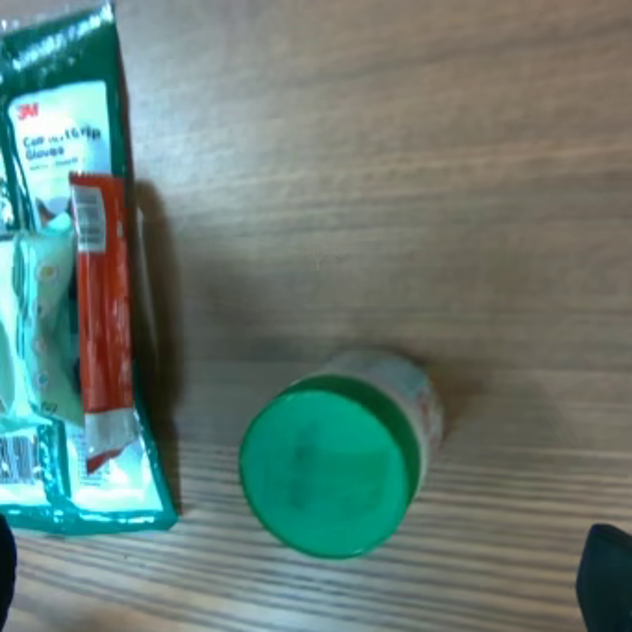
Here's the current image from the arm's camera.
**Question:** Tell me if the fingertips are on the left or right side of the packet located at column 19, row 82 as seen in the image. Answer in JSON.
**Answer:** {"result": "right"}

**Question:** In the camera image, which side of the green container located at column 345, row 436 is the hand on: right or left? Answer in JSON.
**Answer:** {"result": "left"}

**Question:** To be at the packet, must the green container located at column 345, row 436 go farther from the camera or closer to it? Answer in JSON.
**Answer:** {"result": "farther"}

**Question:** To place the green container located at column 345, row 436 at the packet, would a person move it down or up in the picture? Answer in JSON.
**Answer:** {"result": "up"}

